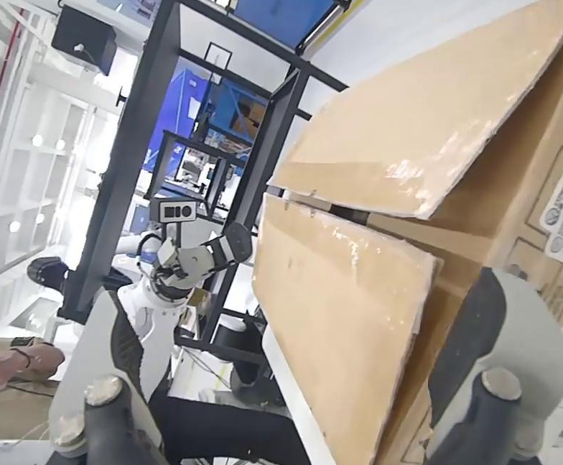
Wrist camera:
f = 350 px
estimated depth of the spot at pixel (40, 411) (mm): 719
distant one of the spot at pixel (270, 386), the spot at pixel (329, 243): spot at pixel (270, 386)
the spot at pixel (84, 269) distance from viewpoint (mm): 816
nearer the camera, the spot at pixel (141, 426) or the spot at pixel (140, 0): spot at pixel (141, 426)
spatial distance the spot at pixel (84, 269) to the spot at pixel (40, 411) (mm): 305
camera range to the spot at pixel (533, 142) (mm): 129
